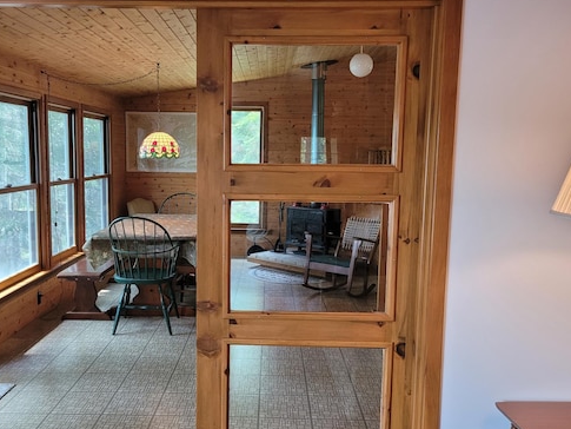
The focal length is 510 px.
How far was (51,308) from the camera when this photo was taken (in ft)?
15.7

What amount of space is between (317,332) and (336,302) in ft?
0.45

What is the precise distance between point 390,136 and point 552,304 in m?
0.83

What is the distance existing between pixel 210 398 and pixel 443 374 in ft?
2.87

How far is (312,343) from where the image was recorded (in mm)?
1925

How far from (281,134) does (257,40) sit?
34 centimetres

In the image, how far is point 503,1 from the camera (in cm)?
176

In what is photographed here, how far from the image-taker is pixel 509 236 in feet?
6.08

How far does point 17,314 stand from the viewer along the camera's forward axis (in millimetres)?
4114

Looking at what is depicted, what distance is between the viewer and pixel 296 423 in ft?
7.56

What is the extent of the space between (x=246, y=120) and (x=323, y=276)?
2.26 ft

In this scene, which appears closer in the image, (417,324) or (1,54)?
(417,324)

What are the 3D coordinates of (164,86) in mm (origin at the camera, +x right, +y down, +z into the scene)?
(-1554, -1633, 6522)

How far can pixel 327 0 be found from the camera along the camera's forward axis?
1.76 metres

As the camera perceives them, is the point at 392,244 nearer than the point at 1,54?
Yes

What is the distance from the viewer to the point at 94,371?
3500mm

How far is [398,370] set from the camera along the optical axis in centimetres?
194

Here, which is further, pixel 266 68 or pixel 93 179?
pixel 93 179

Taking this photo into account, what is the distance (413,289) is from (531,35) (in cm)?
95

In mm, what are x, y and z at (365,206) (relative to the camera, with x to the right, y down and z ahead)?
(297, -28, 1938)

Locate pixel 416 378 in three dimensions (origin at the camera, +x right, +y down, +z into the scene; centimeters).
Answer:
(48, 61, 192)

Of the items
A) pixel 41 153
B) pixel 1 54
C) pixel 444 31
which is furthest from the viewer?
pixel 41 153

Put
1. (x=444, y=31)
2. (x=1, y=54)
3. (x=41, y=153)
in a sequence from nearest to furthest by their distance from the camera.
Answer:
(x=444, y=31) < (x=1, y=54) < (x=41, y=153)
